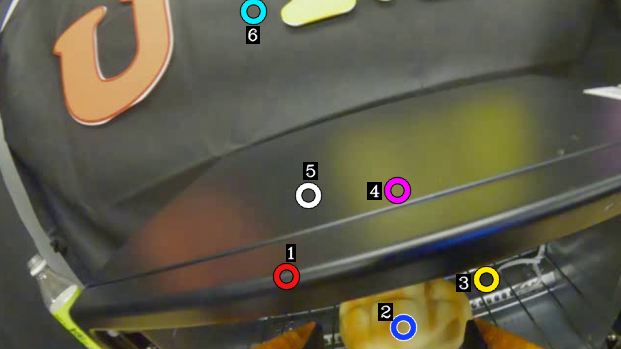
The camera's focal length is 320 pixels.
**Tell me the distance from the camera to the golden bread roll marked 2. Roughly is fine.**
Roughly 12 cm.

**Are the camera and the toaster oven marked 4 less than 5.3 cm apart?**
No.

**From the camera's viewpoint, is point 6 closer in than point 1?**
No.

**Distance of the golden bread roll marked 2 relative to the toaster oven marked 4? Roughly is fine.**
Roughly 8 cm.

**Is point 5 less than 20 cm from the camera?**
Yes.

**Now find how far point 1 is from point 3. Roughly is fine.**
Roughly 21 cm.

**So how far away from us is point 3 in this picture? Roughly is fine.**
Roughly 21 cm.

